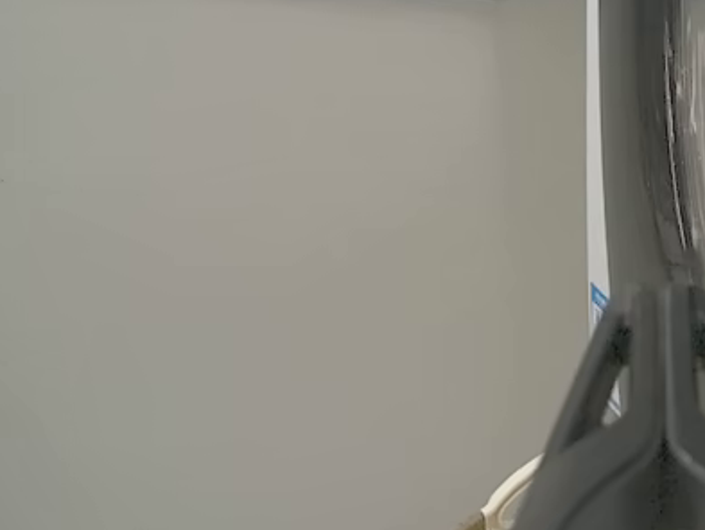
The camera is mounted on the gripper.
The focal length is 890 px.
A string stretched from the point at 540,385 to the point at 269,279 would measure 288mm.
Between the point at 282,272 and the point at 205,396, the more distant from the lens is the point at 282,272.
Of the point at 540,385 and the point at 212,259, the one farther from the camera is the point at 212,259.
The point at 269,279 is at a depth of 881mm.
